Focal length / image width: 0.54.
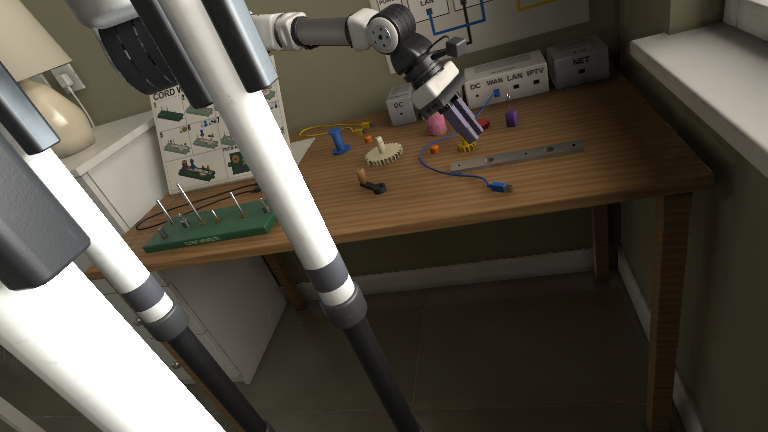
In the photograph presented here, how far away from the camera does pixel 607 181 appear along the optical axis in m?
0.696

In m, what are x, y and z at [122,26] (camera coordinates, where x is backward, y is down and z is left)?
(-0.492, -0.218, 0.301)

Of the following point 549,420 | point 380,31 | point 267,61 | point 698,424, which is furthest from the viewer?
point 549,420

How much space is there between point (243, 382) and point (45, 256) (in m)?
1.589

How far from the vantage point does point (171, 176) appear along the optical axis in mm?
1258

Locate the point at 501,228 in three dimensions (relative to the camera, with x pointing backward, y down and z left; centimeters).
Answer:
(-151.8, 4.4, -41.8)

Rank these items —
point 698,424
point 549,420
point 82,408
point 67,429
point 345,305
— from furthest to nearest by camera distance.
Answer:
point 67,429
point 549,420
point 698,424
point 345,305
point 82,408

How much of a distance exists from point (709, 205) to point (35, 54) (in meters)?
1.542

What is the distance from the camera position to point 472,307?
1574mm

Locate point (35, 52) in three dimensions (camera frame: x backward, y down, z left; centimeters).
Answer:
(-108.0, -41.4, 88.2)

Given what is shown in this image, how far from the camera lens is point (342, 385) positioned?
1.463 m

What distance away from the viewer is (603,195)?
2.224ft

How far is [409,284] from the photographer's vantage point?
5.679 ft

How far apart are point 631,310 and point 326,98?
1.181m

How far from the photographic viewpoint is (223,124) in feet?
3.908

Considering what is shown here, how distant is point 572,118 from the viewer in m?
0.908

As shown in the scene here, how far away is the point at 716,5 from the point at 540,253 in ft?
3.081

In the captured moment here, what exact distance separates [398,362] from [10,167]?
4.610 feet

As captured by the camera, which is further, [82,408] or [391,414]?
[391,414]

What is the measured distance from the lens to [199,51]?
0.384 m

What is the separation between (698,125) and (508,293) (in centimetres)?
94.8

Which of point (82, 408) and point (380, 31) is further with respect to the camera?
point (380, 31)
